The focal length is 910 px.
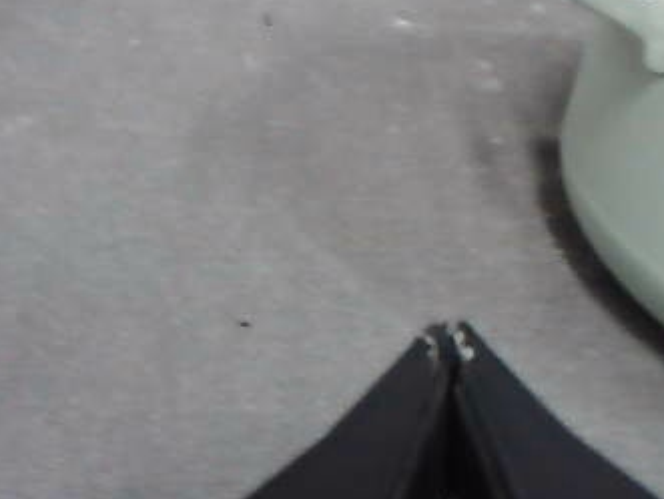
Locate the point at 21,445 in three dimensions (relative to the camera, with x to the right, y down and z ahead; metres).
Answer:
(-0.083, 0.053, 0.268)

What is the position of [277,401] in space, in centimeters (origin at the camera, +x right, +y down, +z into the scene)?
(-1.6, 4.6, 28.7)

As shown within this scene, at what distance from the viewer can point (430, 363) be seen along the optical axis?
0.115 meters

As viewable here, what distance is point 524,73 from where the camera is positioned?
1.595ft

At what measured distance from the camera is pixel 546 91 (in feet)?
1.542

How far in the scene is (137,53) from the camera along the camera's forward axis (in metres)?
0.461

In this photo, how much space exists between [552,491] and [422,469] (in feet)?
0.068

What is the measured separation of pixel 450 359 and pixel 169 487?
0.162 m

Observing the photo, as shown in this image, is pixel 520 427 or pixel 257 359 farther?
pixel 257 359

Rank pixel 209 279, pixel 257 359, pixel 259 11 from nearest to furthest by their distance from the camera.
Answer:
pixel 257 359, pixel 209 279, pixel 259 11

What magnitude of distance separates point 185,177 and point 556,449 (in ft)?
0.986

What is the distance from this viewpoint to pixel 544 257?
1.162ft

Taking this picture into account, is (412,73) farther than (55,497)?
Yes

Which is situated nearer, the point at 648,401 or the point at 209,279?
the point at 648,401

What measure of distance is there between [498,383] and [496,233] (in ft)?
0.852

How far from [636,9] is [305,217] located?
15.5 cm

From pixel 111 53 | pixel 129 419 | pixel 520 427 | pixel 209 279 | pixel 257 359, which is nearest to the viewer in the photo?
pixel 520 427

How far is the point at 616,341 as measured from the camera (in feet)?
1.042

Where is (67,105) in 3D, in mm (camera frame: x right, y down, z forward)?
(-115, -64, 414)

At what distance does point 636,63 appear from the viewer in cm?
28.5

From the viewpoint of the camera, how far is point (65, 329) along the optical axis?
0.998 feet

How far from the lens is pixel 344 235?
1.167 feet

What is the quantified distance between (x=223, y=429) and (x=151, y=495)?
0.028m
